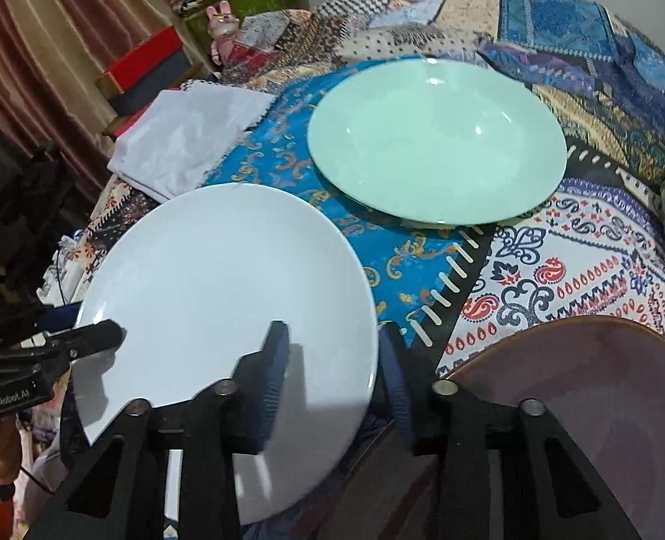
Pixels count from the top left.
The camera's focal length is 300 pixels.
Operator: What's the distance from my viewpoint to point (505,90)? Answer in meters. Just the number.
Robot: 0.18
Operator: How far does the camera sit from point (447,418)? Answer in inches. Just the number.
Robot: 3
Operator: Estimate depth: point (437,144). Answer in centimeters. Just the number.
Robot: 18
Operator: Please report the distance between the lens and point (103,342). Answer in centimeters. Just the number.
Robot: 14
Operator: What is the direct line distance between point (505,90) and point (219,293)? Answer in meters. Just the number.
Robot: 0.26
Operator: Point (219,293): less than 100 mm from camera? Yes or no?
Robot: No.
